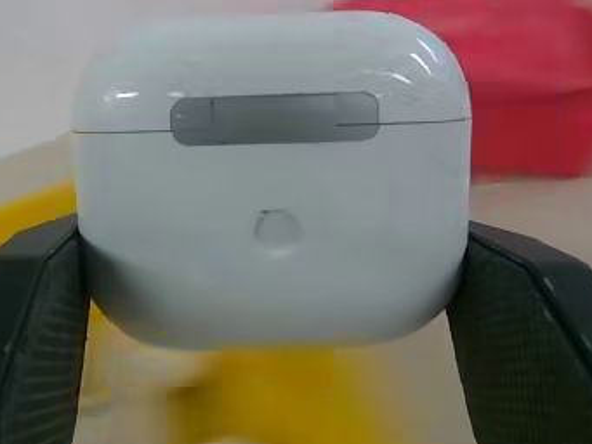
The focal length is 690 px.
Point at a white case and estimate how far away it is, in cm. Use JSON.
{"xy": [271, 177], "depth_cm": 8.7}
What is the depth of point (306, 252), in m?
0.088
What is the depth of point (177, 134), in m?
0.087
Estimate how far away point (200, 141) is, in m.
0.087
